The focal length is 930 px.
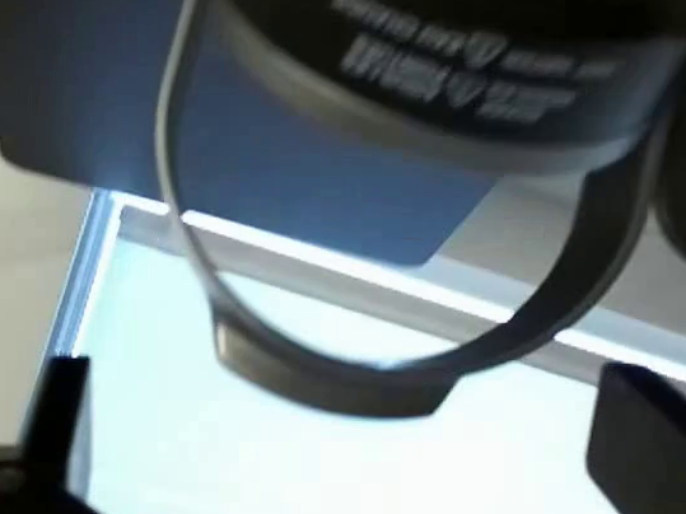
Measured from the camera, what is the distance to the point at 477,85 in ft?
0.599

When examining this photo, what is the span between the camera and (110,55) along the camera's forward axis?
325 millimetres

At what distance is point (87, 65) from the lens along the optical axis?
333mm

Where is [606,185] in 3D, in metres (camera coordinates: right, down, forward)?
(0.065, -0.018, 0.254)

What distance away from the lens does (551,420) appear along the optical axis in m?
1.027

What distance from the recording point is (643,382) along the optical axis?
157 mm

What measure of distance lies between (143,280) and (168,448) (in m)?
0.163

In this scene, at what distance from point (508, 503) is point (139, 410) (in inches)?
15.31

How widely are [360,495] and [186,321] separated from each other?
240 mm

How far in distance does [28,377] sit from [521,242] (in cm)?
48.6

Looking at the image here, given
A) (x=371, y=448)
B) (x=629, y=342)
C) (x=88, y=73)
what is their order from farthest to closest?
(x=629, y=342) → (x=371, y=448) → (x=88, y=73)

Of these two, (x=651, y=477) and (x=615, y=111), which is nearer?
(x=651, y=477)

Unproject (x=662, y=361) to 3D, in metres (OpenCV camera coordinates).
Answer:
(0.331, 0.113, 1.072)

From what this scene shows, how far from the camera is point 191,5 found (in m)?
0.224

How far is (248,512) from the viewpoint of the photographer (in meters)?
0.872

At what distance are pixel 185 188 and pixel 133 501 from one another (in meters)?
0.512

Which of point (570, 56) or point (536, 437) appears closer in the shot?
point (570, 56)

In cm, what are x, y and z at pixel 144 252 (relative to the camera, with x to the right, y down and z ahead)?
(-19.4, -0.5, 89.8)

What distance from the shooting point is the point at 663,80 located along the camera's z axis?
7.94 inches

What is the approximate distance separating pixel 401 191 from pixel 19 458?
0.901 feet

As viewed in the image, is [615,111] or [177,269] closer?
[615,111]

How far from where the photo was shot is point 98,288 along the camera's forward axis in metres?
0.867

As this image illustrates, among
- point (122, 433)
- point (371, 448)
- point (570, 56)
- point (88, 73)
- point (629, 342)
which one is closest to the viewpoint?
point (570, 56)
